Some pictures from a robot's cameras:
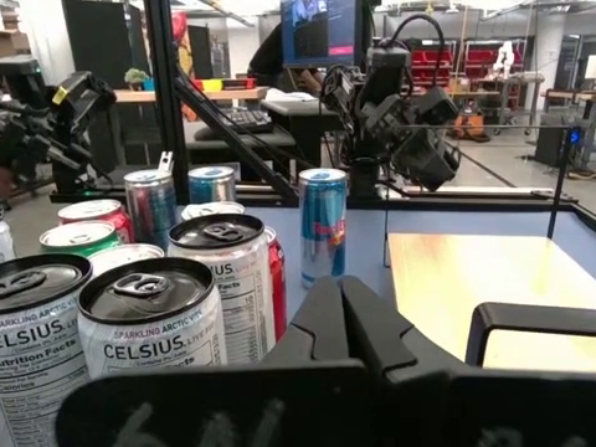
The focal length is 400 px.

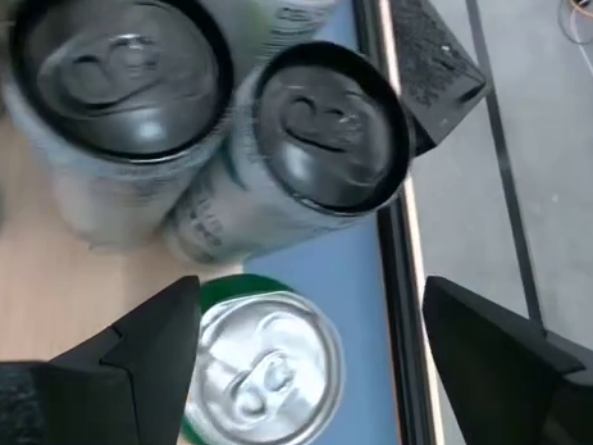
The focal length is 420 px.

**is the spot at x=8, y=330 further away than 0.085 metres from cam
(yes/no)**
Yes

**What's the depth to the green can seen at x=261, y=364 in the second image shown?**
The camera is separated from the green can seen at x=261, y=364 in the second image shown by 0.13 metres.

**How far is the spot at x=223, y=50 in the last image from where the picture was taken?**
The spot at x=223, y=50 in the last image is at a depth of 0.11 metres.

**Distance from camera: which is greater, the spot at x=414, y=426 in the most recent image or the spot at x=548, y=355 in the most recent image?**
Of the pair the spot at x=414, y=426 in the most recent image and the spot at x=548, y=355 in the most recent image, the one farther out is the spot at x=414, y=426 in the most recent image.

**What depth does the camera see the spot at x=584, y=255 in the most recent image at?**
Relative to the camera, the spot at x=584, y=255 in the most recent image sits at a depth of 1.79 metres.

